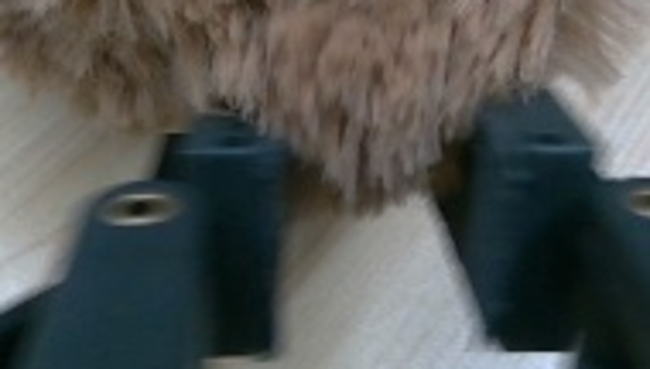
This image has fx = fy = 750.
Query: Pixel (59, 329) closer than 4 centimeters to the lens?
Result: No.
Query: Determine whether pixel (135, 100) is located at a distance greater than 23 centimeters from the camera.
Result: No.
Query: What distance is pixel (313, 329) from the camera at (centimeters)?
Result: About 14.5 centimeters.
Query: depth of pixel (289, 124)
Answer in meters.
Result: About 0.093 meters.
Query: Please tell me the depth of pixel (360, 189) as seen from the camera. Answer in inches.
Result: About 3.9 inches.
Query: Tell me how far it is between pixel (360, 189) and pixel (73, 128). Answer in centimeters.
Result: About 8.5 centimeters.
